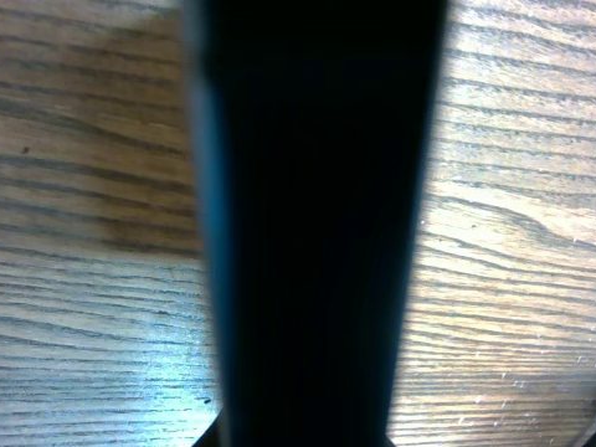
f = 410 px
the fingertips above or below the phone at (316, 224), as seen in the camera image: below
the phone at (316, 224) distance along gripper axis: 4.0 centimeters
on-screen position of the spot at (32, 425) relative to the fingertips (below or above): below
